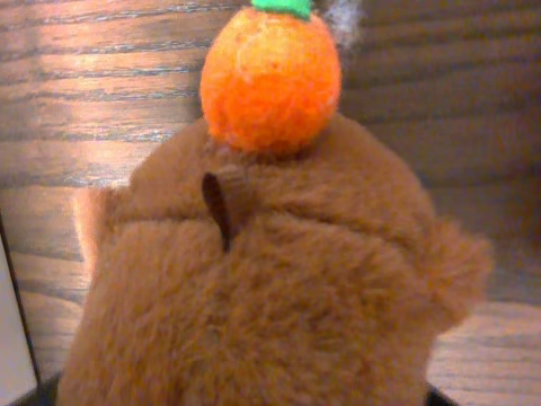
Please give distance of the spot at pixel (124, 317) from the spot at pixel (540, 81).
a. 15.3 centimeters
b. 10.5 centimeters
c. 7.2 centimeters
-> b. 10.5 centimeters
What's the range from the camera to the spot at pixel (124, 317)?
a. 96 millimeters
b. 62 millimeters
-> b. 62 millimeters
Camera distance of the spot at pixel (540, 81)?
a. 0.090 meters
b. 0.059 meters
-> a. 0.090 meters
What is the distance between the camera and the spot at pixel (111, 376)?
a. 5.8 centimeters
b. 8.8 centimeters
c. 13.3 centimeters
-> a. 5.8 centimeters
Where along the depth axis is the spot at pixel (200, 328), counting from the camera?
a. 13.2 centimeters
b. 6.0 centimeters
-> b. 6.0 centimeters
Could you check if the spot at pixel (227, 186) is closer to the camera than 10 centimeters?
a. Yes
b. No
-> a. Yes
